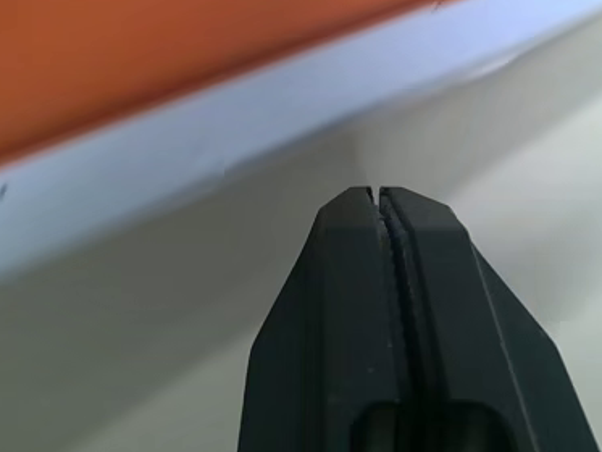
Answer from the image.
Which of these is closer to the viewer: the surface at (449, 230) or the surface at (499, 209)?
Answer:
surface at (449, 230)
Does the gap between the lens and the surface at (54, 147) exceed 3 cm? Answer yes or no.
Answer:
Yes
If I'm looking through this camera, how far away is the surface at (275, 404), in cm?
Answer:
6.3
